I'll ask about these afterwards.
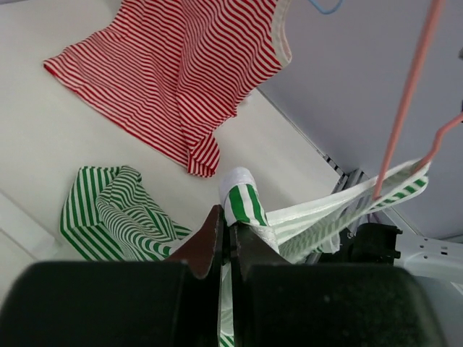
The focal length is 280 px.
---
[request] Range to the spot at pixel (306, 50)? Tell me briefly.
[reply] The depth is 68 cm.
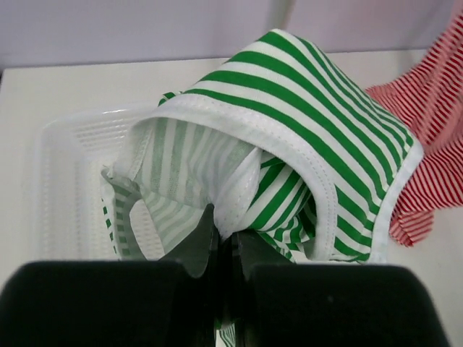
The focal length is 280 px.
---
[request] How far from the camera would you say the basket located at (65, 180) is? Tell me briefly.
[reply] That's 50 cm.
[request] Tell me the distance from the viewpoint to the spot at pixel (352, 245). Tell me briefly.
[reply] It's about 13 cm away.
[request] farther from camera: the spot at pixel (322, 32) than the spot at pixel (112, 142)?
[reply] Yes
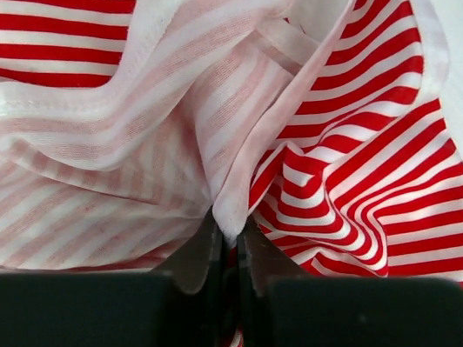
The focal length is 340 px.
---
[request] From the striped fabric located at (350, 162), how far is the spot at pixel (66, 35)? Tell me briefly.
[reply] ~12 cm
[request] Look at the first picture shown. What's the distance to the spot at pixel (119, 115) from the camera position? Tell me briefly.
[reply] Roughly 50 cm.
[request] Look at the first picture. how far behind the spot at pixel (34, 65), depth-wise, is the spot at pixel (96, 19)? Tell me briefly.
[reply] That's about 11 cm.
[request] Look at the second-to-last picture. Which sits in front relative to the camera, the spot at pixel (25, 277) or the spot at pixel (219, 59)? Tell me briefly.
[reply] the spot at pixel (25, 277)
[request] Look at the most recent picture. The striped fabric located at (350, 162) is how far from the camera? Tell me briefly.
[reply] I'd say 13 cm.
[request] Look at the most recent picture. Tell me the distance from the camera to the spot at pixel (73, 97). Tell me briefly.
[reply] 12 cm.
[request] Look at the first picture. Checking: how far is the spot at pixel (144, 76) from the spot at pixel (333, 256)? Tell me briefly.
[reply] Straight line: 52 cm.
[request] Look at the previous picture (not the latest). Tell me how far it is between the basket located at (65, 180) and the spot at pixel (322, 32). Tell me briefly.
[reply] About 62 cm apart.
